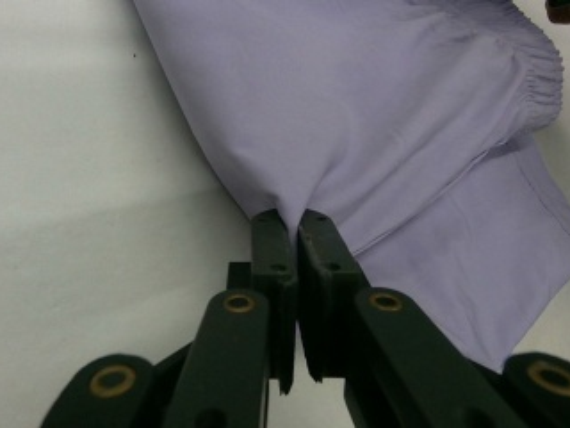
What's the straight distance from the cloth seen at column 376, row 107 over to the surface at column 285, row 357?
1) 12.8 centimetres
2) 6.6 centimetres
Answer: 1
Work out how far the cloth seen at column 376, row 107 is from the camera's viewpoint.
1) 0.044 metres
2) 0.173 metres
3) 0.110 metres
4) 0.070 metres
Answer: 2
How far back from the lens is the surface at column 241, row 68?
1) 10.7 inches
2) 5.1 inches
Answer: 2
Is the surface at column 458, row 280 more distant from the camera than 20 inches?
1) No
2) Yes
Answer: 1
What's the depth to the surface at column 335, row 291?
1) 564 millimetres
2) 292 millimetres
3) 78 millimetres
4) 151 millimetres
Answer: 3
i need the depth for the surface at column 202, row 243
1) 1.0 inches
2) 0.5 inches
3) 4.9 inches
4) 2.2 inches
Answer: 3
